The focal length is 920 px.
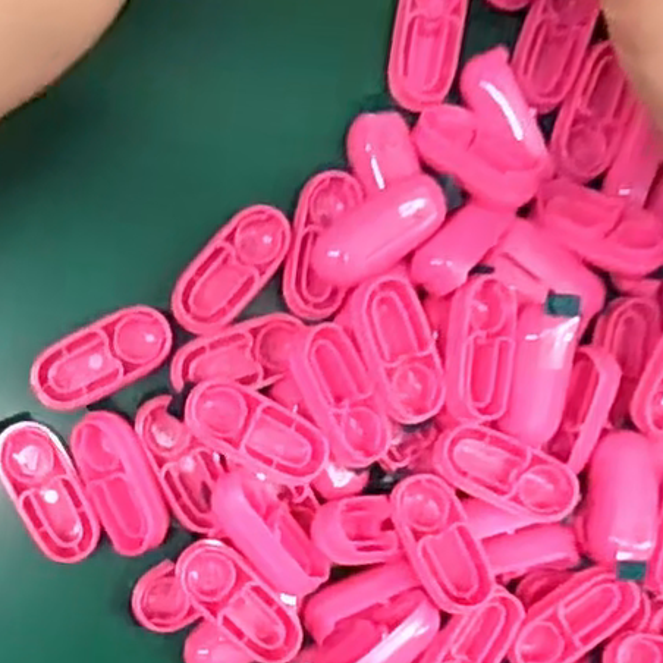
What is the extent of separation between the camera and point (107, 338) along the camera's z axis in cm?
20.9

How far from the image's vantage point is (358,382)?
0.706ft

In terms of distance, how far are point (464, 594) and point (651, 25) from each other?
0.119 meters

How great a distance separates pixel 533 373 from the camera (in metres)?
0.224

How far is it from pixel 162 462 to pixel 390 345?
0.060 metres

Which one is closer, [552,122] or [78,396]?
[78,396]

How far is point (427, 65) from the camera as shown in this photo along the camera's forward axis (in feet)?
0.781

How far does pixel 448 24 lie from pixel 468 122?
23 mm

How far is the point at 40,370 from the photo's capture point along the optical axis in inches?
8.03

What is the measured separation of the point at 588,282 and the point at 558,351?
0.024 m

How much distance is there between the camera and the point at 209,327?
0.218m

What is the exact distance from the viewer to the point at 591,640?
22.4 cm

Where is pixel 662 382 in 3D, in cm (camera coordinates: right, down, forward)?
(7.9, 1.4, 23.7)

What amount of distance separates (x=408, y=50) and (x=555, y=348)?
7.9 cm

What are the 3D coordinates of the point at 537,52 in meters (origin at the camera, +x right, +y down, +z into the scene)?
(0.048, -0.065, 0.245)

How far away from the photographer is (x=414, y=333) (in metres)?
0.218

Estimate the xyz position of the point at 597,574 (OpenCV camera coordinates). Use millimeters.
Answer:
(64, 60, 226)

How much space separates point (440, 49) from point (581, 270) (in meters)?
0.063

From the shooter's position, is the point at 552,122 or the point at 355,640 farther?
the point at 552,122

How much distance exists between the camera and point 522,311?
0.225 meters
